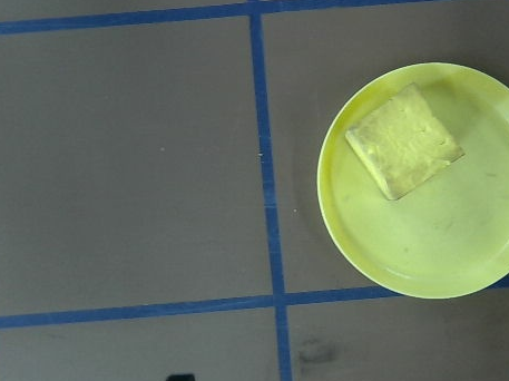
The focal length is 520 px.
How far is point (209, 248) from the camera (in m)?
0.42
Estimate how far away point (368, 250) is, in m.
0.41
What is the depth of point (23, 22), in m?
0.41
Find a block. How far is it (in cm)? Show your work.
Pixel: (404, 140)
Edge pixels: (365, 169), (437, 118)
Size in the image = sqrt((437 - 365)^2 + (169 - 118)^2) = 88 px
Real size ≈ 6.1 cm
Distance from the camera = focal length * real size / size in the image = 520 * 6.1 / 88 = 36.0 cm
